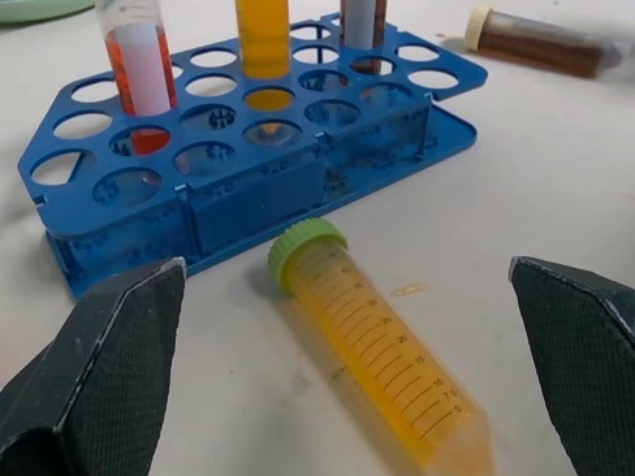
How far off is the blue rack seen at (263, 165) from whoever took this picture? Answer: 0.216 meters
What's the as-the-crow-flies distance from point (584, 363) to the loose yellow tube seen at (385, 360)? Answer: 0.092 meters
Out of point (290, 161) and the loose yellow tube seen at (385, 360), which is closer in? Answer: the loose yellow tube seen at (385, 360)
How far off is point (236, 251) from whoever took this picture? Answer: 0.234 meters
